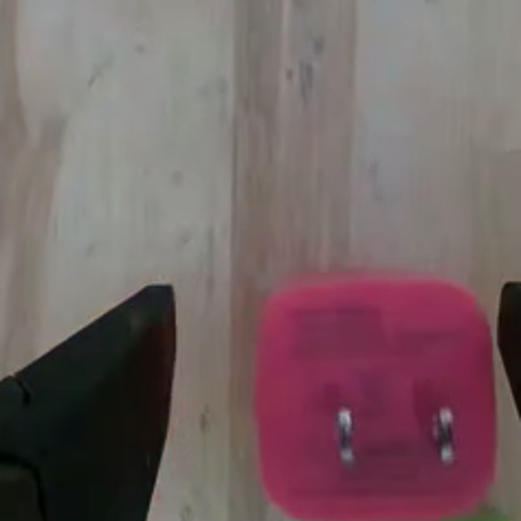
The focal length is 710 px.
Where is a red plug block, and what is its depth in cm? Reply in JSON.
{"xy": [374, 366], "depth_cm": 9.9}
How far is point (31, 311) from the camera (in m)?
0.138
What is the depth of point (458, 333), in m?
0.100
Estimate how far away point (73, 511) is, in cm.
6.6
